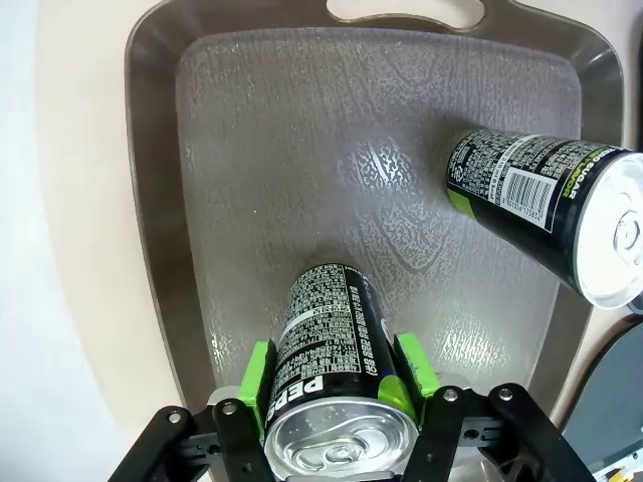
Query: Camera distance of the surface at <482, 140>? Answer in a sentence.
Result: The distance between the lens and the surface at <482, 140> is 164 millimetres.
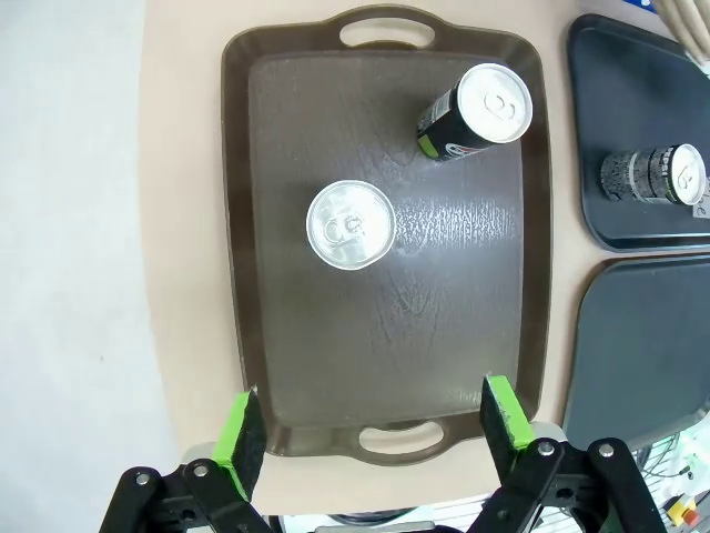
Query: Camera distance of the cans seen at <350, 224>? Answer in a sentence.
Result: The distance between the lens and the cans seen at <350, 224> is 229 millimetres.
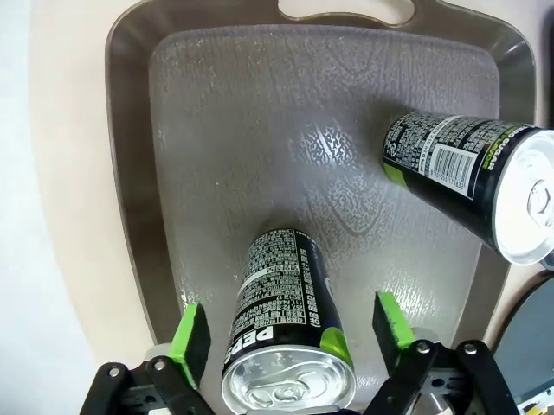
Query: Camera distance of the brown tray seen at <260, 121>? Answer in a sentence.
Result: The distance between the lens and the brown tray seen at <260, 121> is 186 millimetres.
